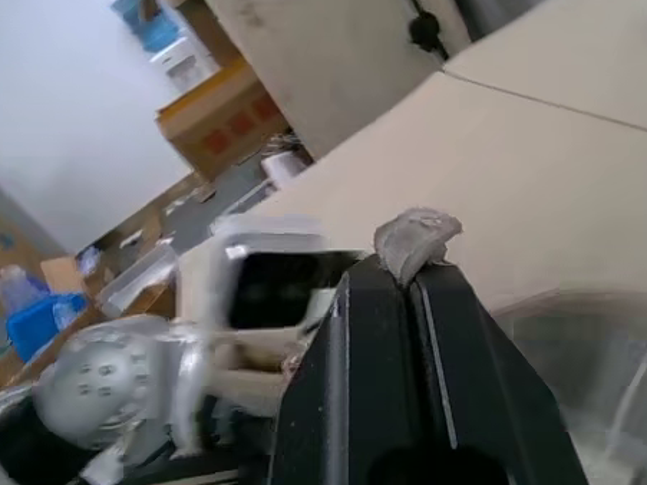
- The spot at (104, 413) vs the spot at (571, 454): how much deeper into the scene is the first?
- The spot at (104, 413) sits 24.4 cm further back.
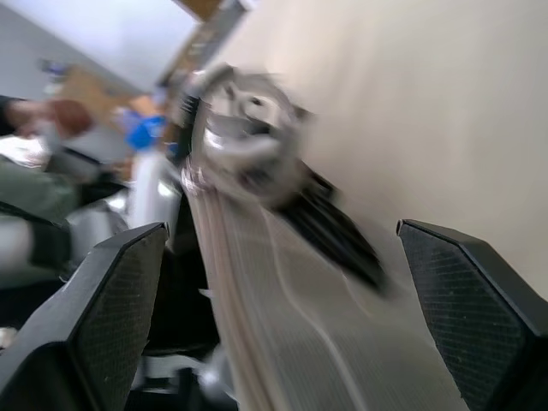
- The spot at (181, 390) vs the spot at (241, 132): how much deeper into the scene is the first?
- The spot at (181, 390) sits 39.4 cm further back.
